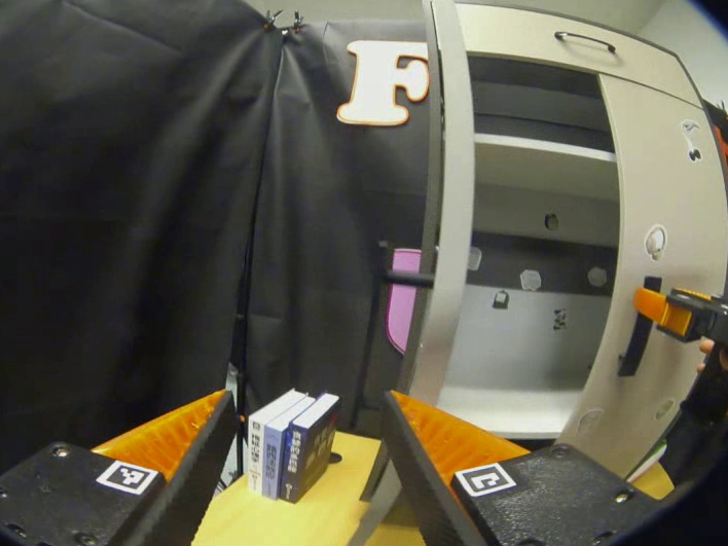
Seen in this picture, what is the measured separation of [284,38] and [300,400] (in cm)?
104.5

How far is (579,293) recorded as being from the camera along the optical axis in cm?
58.1

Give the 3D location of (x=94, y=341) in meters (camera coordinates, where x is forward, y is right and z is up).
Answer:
(0.351, -0.387, -0.126)

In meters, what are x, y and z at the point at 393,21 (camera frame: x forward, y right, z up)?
(0.625, 0.116, 0.748)

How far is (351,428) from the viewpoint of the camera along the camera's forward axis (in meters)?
0.82

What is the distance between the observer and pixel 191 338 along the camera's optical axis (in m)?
0.56

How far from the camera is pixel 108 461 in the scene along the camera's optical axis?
2.24 inches

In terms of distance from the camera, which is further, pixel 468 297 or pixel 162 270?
pixel 468 297

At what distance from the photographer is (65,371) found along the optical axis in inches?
11.82

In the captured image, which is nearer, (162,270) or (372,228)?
(162,270)

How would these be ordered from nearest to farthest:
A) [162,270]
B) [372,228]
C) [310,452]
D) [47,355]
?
1. [47,355]
2. [162,270]
3. [310,452]
4. [372,228]

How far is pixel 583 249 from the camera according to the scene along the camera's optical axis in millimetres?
572

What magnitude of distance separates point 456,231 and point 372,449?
91.2 centimetres

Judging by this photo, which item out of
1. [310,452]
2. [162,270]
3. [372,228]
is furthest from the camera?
[372,228]

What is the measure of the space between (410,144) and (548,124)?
321 millimetres

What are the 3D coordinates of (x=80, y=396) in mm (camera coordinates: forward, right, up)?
(324, -413, -229)

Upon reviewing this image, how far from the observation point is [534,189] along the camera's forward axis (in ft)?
1.93

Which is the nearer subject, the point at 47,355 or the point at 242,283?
the point at 47,355

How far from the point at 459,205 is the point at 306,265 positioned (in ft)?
1.96

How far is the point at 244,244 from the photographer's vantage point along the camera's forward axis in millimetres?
616

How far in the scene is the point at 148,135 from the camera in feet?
1.20

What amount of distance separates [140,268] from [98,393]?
248mm

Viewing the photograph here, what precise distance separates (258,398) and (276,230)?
472mm
